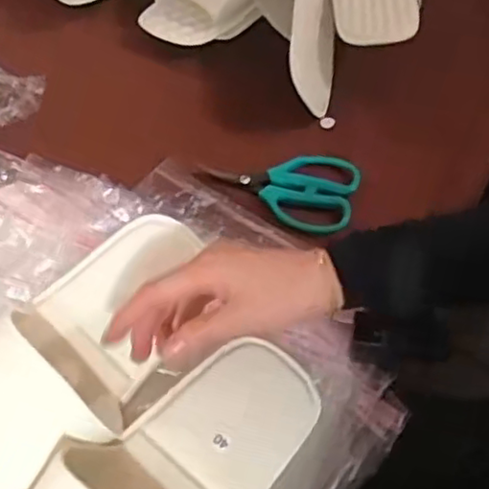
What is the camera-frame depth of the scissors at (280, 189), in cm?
60.4
